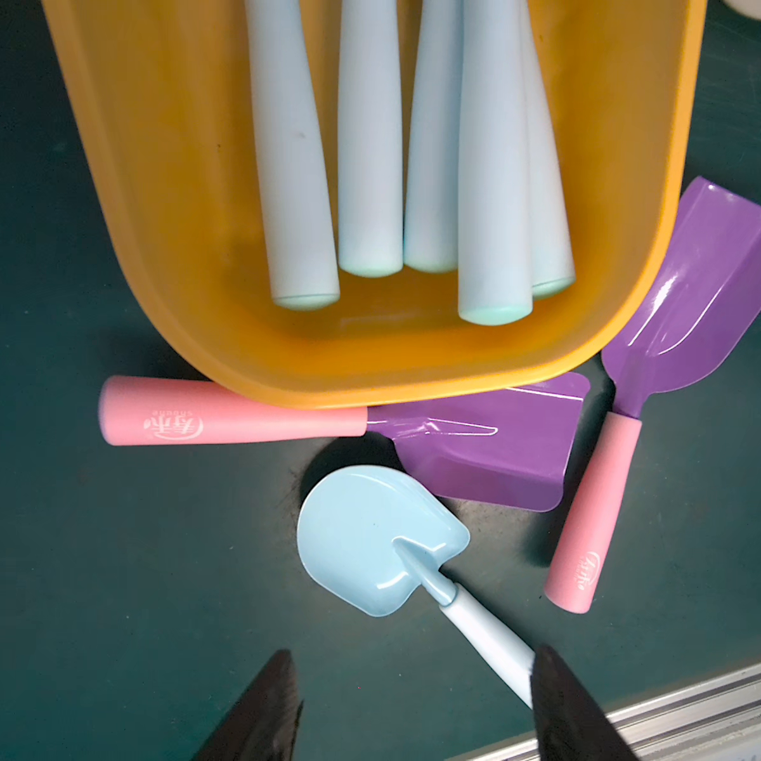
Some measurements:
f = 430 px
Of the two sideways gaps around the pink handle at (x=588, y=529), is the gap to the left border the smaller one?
No.
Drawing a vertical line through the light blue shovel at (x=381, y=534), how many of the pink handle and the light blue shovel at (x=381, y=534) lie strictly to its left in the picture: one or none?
None.
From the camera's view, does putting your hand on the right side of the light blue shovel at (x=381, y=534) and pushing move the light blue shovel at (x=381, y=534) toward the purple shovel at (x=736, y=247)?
No.
